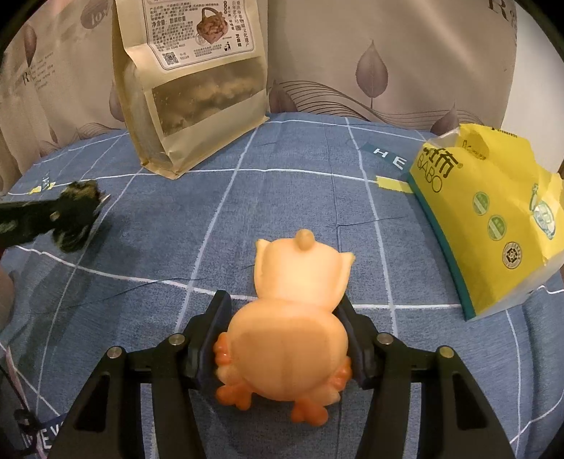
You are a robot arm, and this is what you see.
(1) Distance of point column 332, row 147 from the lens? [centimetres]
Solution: About 23.1 cm.
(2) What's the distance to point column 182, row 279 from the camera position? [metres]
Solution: About 0.127 m.
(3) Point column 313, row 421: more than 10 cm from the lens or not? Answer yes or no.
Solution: No.
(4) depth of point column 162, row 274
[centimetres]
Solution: About 12.8 cm.
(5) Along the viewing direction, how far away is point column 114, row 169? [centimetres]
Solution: About 22.3 cm.
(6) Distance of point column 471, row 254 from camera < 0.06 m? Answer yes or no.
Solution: No.
